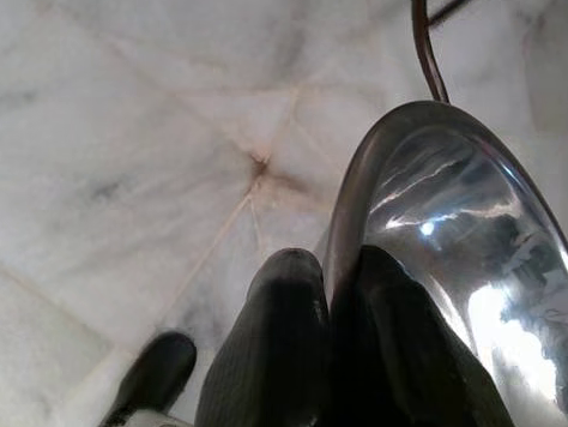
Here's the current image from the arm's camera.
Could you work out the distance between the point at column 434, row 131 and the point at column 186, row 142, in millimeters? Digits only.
594

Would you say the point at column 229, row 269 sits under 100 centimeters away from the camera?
Yes

